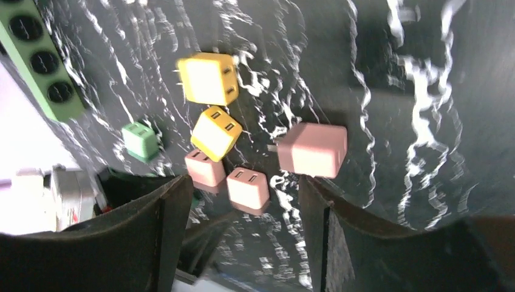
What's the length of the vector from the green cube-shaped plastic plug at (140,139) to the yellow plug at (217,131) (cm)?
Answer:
14.5 centimeters.
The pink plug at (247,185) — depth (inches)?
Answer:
11.1 inches.
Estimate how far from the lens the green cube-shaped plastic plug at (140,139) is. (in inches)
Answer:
13.6 inches.
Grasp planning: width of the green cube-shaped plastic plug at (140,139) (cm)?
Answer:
4.7 centimeters.
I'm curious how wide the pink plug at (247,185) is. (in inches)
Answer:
1.9 inches.
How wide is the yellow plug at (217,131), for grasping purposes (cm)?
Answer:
4.3 centimeters.
